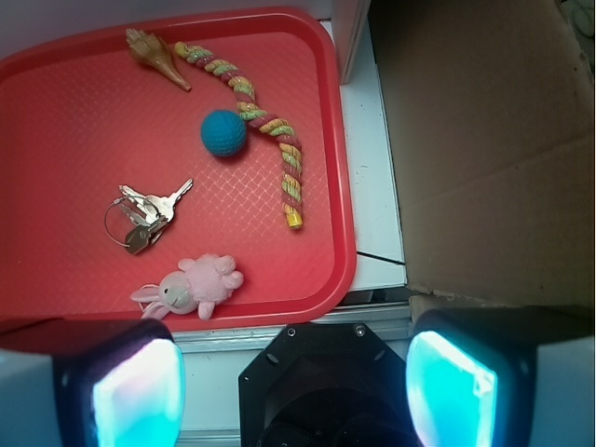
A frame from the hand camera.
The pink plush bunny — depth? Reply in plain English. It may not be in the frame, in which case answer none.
That's 26.7 cm.
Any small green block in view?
no
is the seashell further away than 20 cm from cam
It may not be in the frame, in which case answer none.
yes
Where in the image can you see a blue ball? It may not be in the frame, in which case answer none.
x=224, y=132
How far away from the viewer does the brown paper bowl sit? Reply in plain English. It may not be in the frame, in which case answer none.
none
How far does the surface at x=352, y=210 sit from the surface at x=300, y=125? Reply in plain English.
9.7 cm or so.
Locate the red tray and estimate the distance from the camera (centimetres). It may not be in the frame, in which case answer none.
x=56, y=140, 30.5 cm
